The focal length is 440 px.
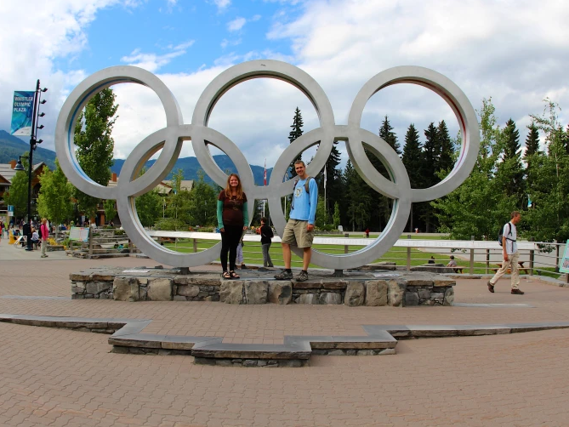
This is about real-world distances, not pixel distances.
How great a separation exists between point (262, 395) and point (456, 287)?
831 cm

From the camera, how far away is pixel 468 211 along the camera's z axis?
18086 mm

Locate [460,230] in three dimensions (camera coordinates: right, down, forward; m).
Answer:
(7.31, 0.73, 18.29)

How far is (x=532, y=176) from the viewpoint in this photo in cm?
1700

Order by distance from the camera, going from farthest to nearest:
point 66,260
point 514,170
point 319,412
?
point 514,170 > point 66,260 > point 319,412

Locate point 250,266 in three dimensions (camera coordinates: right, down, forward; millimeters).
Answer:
(-1078, 1689, 14046)

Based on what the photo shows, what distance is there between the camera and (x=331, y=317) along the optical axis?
20.9ft

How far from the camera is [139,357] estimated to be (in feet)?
16.4

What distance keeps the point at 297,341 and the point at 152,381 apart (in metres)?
1.64

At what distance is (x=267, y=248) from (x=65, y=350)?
719 centimetres

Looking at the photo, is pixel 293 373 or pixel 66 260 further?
pixel 66 260

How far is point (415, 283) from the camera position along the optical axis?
7.51m

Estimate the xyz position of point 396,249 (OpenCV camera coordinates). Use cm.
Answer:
(700, 226, 2749)

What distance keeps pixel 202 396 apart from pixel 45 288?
7090 mm

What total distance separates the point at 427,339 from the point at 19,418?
457 cm

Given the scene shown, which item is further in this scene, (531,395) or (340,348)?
(340,348)

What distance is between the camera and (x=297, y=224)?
748 centimetres

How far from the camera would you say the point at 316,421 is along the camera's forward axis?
3.47 metres

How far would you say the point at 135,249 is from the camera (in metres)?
21.0

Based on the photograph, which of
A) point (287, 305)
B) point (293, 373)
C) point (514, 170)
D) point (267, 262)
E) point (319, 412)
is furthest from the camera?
point (514, 170)

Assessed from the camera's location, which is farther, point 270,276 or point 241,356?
point 270,276

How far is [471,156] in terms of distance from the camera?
8.05 meters

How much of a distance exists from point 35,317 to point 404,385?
17.0ft
